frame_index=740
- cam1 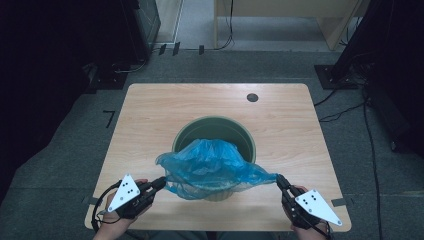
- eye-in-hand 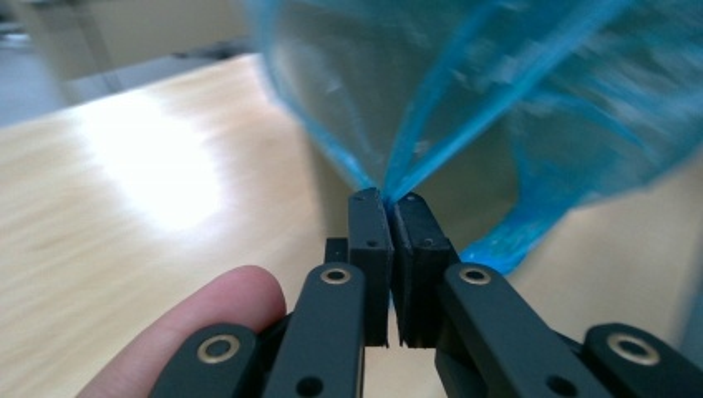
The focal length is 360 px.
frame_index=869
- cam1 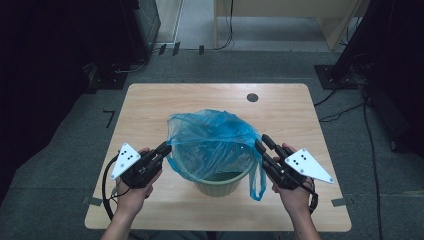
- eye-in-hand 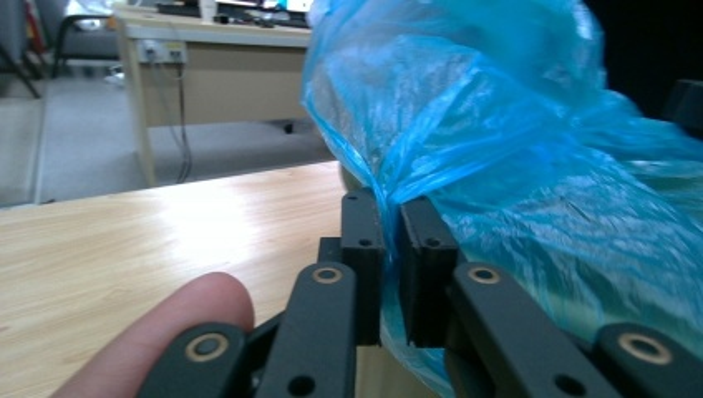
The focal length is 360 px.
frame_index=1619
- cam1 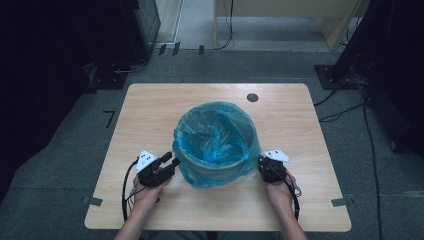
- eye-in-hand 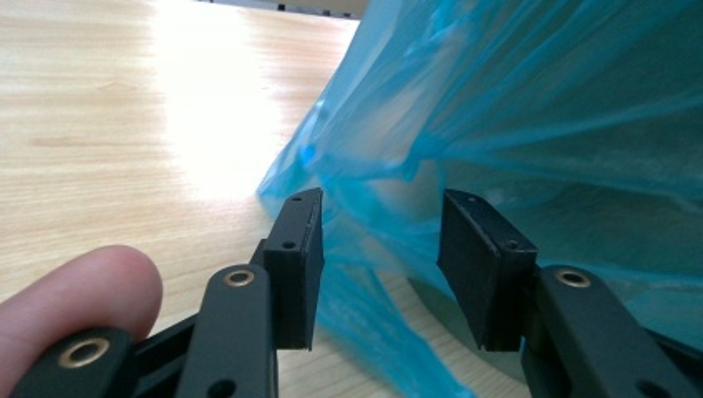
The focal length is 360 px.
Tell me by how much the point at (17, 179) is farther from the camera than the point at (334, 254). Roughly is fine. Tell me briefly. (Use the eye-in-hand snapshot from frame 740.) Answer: By about 24 cm.
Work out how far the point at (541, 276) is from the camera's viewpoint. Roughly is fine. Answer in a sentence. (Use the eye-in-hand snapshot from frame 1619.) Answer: It's 7 cm away.
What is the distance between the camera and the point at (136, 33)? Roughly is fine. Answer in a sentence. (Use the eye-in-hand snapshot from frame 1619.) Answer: I'd say 30 cm.
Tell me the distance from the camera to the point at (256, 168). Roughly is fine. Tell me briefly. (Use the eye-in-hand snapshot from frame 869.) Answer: Approximately 208 cm.
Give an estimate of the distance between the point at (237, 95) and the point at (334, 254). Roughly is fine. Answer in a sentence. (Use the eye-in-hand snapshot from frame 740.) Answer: They're about 43 cm apart.
